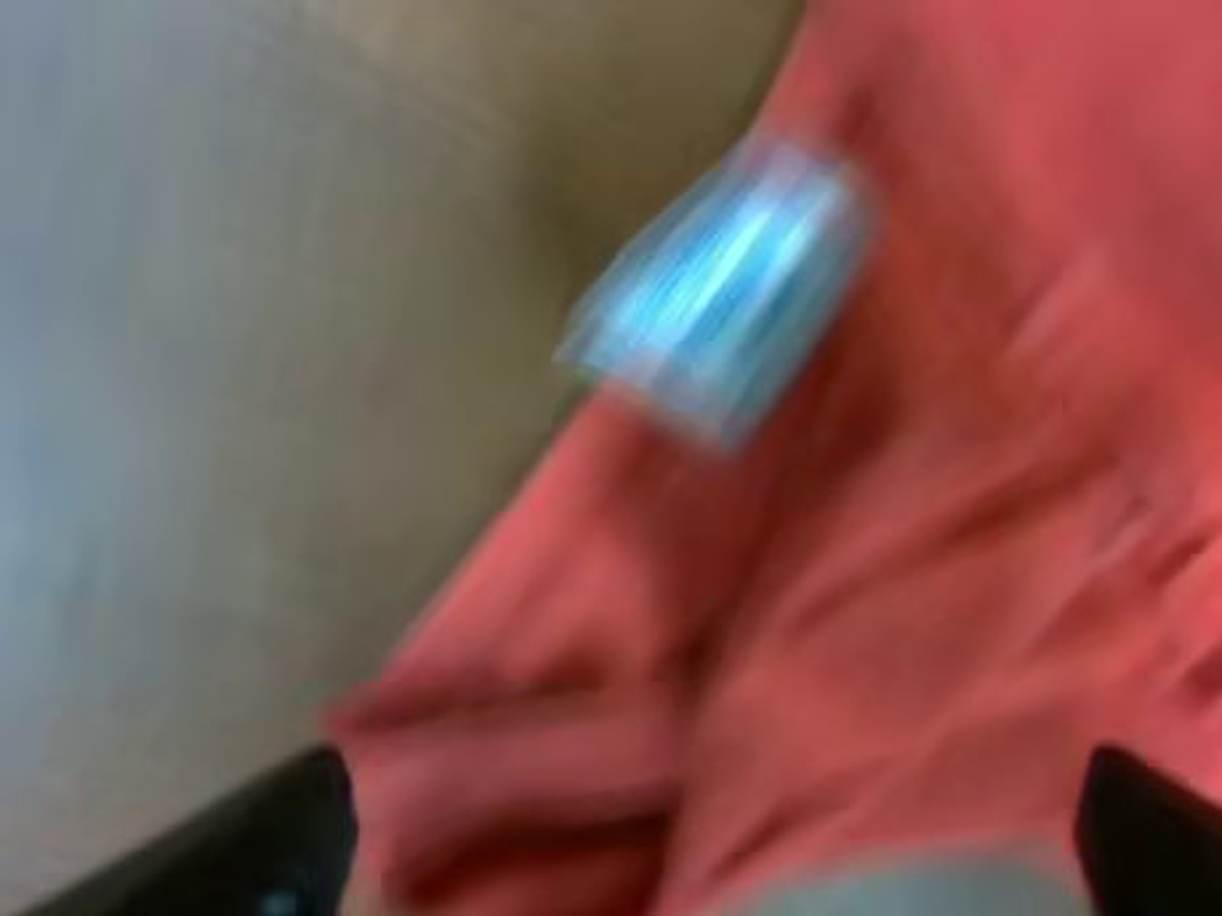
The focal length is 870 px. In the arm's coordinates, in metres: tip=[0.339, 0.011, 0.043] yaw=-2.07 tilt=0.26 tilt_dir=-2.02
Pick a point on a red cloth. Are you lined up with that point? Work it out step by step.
Red cloth: pixel (1191, 227)
Spot straight below the gripper: (632, 548)
Gap right in the image ≈ 0.099 m
Gap up in the image ≈ 0.048 m
Image right, in the arm's axes = (cos(yaw), sin(yaw)) = (cos(-2.07), sin(-2.07)) = (-0.479, -0.878)
Image up, in the arm's axes = (-sin(yaw), cos(yaw)) = (0.878, -0.479)
Move = gap right × image right + gap up × image up = 0.099 × (-0.479, -0.878) + 0.048 × (0.878, -0.479) = (-0.005, -0.110) m
Goal = tip + move = (0.339, 0.011) + (-0.005, -0.110) = (0.334, -0.099) m
Length of the move = √((-0.005)² + (-0.110)²) = 0.110 m
Lined up (within 0.02 m)? 0.110 ≥ 0.02, so no
